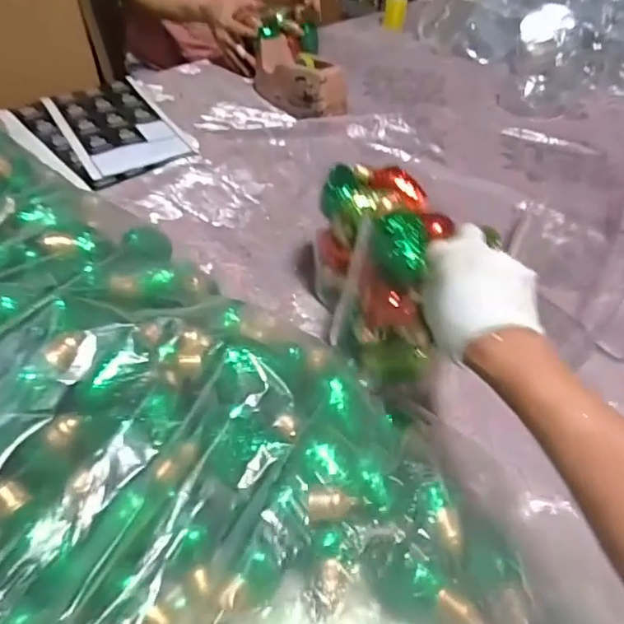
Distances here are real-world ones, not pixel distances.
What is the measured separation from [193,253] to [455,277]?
453 millimetres

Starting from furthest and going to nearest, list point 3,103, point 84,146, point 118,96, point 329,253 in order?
point 3,103 → point 118,96 → point 84,146 → point 329,253

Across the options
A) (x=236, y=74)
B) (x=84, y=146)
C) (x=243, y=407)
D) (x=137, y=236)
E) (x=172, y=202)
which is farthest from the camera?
(x=236, y=74)

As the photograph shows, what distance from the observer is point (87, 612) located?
33.7cm

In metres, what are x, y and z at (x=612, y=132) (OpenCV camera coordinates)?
(0.565, -0.339, 1.059)

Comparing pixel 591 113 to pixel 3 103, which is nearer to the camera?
pixel 591 113

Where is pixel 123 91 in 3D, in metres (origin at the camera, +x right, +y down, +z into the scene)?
(-0.365, -0.425, 1.086)

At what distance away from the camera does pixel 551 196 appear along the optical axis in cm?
88.3

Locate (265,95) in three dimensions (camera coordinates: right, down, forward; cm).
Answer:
(-9.0, -42.0, 109.4)

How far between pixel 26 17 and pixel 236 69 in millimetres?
519

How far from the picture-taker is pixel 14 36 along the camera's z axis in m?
1.268

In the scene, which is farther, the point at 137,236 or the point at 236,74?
the point at 236,74

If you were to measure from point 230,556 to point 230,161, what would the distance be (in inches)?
27.45

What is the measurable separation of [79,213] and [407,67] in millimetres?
842

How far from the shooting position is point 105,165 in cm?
90.7

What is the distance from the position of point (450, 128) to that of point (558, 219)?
0.308 meters

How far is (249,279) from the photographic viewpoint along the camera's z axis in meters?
0.721

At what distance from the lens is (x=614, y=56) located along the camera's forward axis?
113.8cm

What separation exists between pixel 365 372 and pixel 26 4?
121.8 centimetres

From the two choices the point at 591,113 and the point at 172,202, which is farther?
the point at 591,113

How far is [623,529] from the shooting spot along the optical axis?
30.8 centimetres

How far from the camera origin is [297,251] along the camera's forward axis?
0.757 meters

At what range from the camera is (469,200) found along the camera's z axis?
0.816 metres
